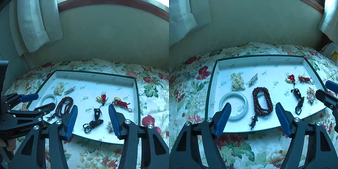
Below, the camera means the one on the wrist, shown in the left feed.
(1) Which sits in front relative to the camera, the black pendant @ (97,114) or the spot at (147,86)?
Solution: The black pendant @ (97,114)
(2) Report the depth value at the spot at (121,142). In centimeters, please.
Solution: Approximately 13.6 cm
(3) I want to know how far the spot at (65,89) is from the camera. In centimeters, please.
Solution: Approximately 29.4 cm
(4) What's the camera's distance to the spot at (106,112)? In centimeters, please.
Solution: Approximately 20.4 cm
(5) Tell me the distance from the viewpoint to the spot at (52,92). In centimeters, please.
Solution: Approximately 29.3 cm
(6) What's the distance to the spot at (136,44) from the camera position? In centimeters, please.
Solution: Approximately 36.6 cm
